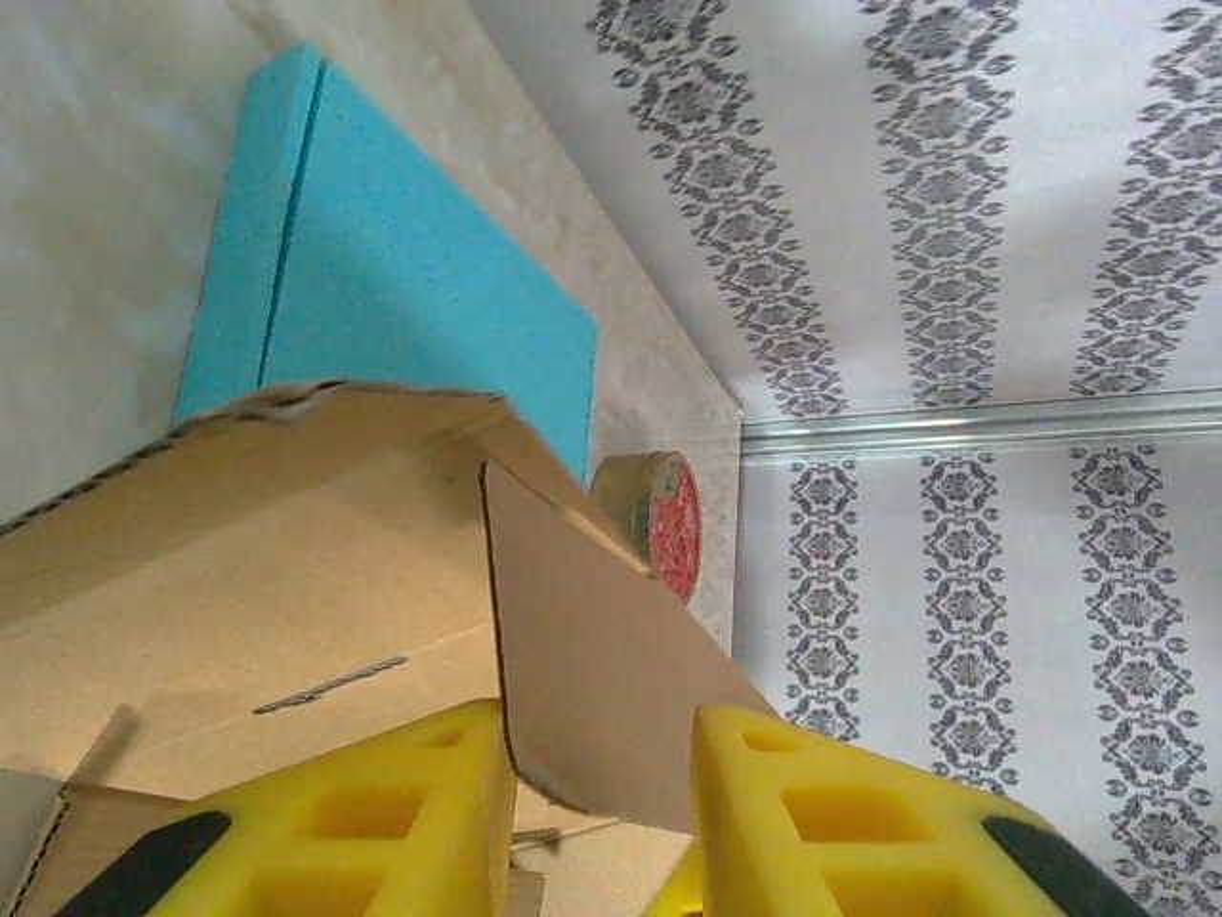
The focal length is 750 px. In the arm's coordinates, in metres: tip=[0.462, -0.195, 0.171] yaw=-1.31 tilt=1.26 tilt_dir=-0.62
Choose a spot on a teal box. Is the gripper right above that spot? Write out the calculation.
Teal box: at (354, 262)
Spot straight below the gripper: (576, 737)
Offset right in the image ≈ 0.078 m, ignoring height (the point only appears left of the landing spot because of the viewpoint)
Offset up in the image ≈ 0.121 m
Image right, in the arm's axes = (cos(yaw), sin(yaw)) = (cos(-1.31), sin(-1.31)) = (0.258, -0.966)
Image up, in the arm's axes = (-sin(yaw), cos(yaw)) = (0.966, 0.258)
Move = offset right × image right + offset up × image up = 0.078 × (0.258, -0.966) + 0.121 × (0.966, 0.258) = (0.137, -0.044) m
Goal = tip + move = (0.462, -0.195) + (0.137, -0.044) = (0.599, -0.239) m
Length of the move = √(0.137² + (-0.044)²) = 0.144 m
Lined up (within 0.02 m)? 0.144 ≥ 0.02, so no
